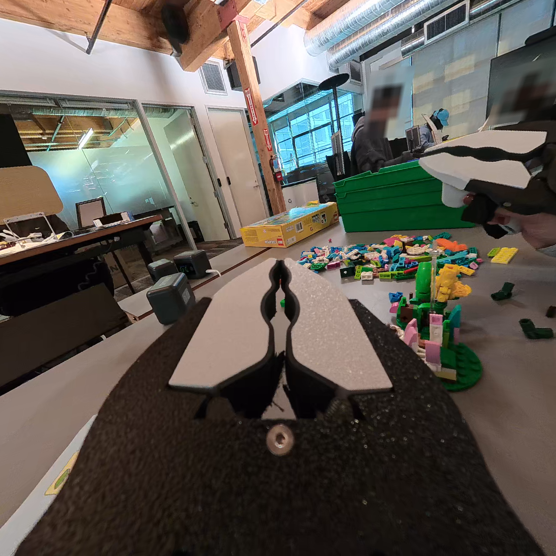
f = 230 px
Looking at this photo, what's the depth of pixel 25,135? 2.68 m
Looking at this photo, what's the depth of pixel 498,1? 3.86 m
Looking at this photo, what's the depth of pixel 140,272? 4.07 m
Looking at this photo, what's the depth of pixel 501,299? 0.24 m
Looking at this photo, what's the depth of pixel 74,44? 2.84 m
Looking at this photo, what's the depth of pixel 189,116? 4.11 m
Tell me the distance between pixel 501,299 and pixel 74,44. 4.73 m
